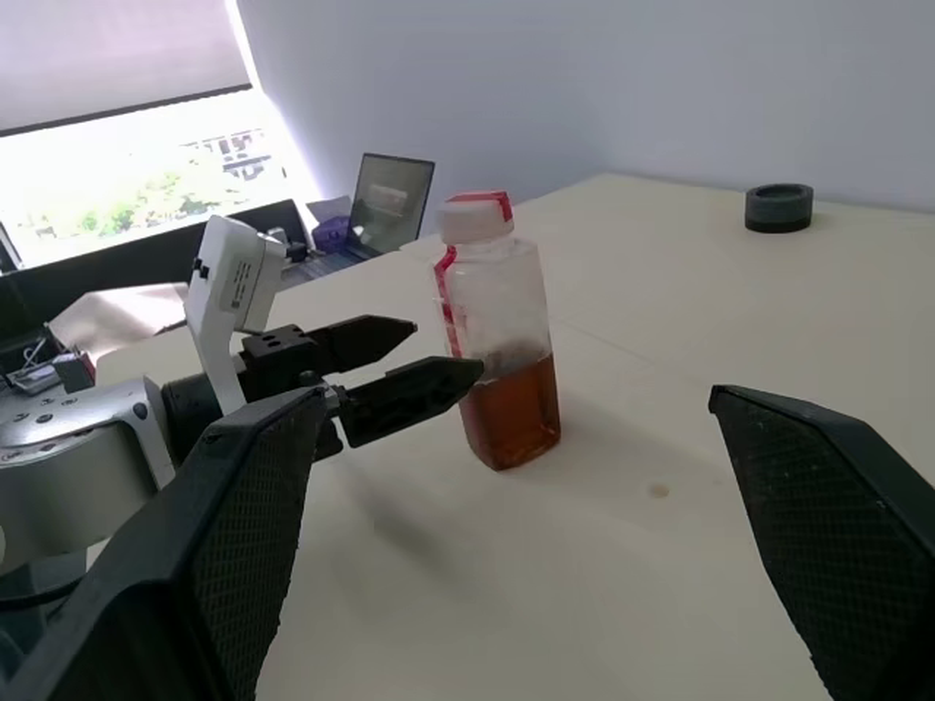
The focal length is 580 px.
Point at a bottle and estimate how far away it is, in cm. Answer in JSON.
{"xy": [488, 273], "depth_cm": 31.3}
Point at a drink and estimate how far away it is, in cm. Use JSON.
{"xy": [507, 412], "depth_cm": 34.9}
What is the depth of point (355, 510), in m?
0.347
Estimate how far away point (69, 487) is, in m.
0.228
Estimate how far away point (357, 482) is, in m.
0.369
